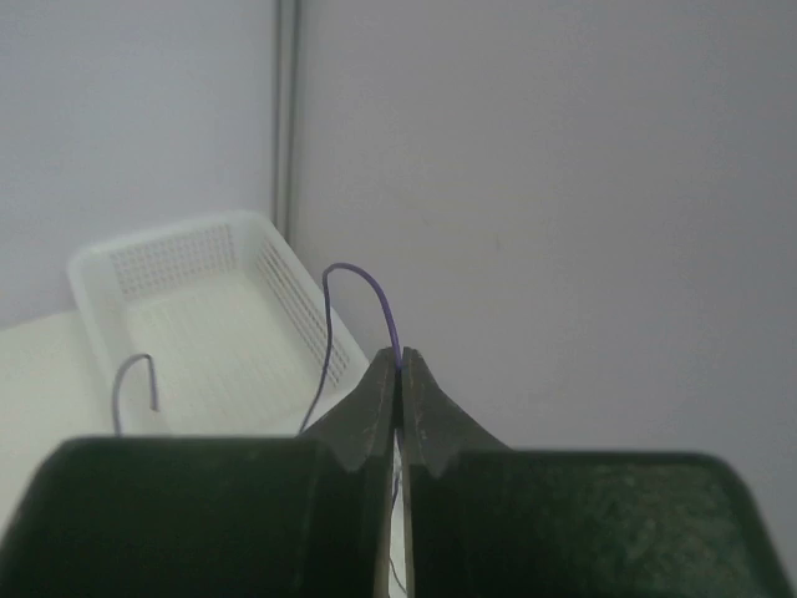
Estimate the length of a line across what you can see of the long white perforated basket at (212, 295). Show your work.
Actual size ~ 28.6 cm
Opposite edges: (99, 363), (323, 305)
Size in the image = sqrt((323 - 99)**2 + (363 - 305)**2) = 231 px
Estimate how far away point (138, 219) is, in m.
0.65
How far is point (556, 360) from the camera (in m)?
0.42
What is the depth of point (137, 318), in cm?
71.4
